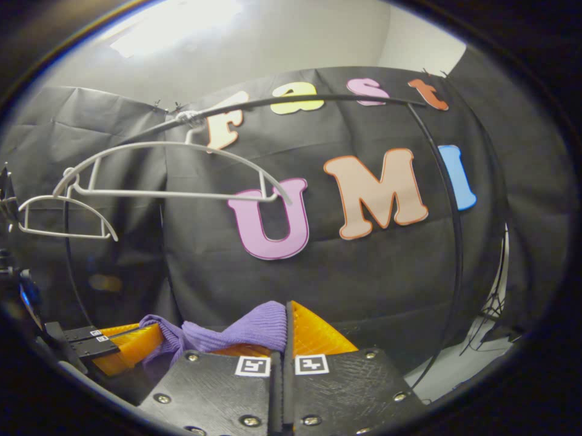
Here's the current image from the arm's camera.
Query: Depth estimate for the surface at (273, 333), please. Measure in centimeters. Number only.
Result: 9.2
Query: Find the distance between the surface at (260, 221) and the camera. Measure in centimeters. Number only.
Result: 65.9
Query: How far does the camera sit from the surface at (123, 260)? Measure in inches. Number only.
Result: 19.3
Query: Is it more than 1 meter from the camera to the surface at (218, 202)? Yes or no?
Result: no
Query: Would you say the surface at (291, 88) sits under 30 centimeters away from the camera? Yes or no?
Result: no
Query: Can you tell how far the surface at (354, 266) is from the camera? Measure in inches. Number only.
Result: 23.0
